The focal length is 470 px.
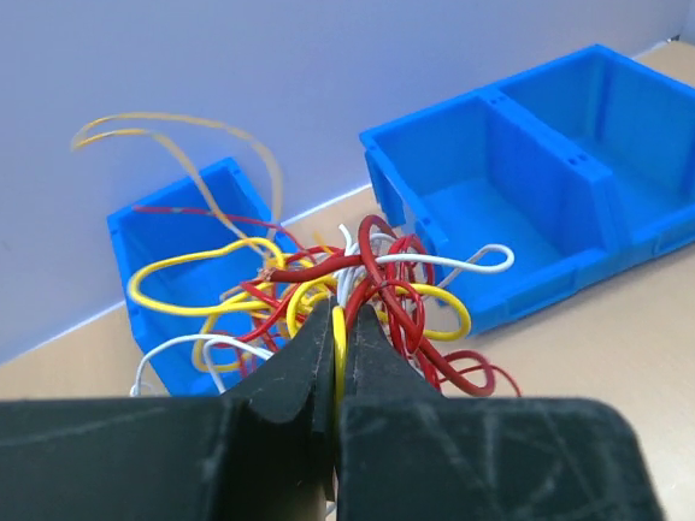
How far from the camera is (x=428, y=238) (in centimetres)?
38.8

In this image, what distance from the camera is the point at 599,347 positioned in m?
0.397

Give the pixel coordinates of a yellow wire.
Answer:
[337, 351]

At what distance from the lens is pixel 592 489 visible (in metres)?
0.030

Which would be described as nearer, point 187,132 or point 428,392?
point 428,392

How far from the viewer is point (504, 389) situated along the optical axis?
0.392 m

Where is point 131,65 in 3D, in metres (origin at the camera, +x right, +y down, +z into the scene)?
(-0.205, -0.186, 0.453)

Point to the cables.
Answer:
(351, 279)

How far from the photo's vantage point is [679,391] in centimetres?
35.5

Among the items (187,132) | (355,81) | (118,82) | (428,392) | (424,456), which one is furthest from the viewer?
(355,81)

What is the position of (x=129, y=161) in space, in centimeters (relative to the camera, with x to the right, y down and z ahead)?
(-23.1, -10.5, 50.6)

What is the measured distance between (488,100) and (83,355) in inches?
21.03

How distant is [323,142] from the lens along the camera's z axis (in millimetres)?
584

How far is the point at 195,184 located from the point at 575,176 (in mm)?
393

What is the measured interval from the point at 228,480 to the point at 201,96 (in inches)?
20.32

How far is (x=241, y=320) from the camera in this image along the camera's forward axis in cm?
50.6

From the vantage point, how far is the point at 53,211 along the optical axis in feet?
1.648

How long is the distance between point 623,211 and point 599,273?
0.060 m

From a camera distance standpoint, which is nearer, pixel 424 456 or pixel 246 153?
pixel 424 456
